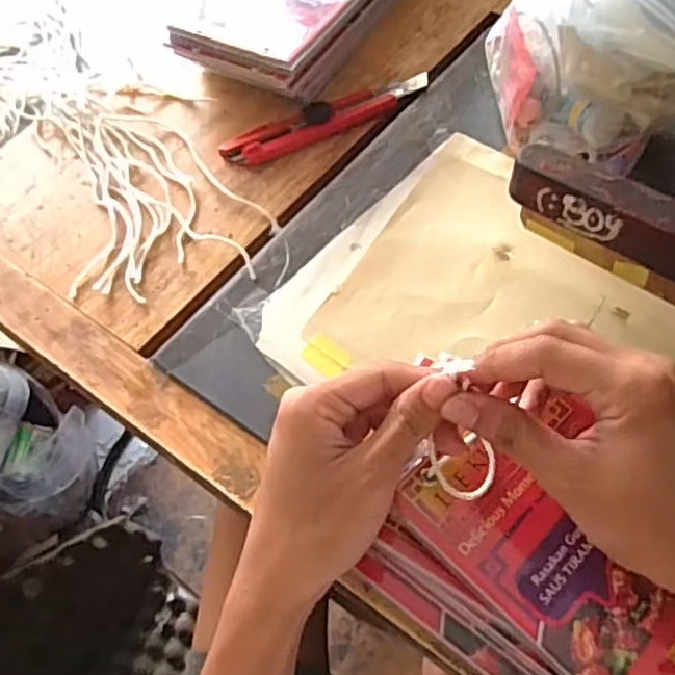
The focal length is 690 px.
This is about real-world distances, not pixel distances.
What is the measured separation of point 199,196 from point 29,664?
0.90m

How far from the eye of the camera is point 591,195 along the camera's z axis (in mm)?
362

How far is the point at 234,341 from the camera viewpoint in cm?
42.5

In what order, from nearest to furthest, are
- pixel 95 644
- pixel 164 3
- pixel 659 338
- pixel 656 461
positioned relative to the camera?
pixel 656 461, pixel 659 338, pixel 164 3, pixel 95 644

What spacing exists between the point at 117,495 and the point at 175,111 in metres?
0.92

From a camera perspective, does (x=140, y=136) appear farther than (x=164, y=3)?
No

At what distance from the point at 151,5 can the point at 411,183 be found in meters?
0.34

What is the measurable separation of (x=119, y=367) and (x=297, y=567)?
0.646 ft

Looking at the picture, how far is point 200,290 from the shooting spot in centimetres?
45.4

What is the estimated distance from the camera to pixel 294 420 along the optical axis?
29.7 cm

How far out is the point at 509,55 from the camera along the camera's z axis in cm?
45.9

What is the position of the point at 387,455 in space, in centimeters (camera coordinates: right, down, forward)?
(2.2, 5.0, 29.4)

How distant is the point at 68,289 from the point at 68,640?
2.754 ft

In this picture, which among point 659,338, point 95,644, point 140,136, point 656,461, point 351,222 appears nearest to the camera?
point 656,461

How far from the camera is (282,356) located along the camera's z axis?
16.35 inches

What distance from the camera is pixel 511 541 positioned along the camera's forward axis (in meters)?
0.31

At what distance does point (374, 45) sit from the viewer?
58.4 centimetres

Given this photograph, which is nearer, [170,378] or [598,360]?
[598,360]

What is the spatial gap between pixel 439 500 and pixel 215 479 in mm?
130

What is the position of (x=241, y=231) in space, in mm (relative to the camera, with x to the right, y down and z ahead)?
(-64, -72, 479)

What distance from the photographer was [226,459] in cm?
38.9

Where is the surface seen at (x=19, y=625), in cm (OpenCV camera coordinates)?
(-47.6, 43.5, 106.2)

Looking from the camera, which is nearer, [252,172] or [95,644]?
[252,172]
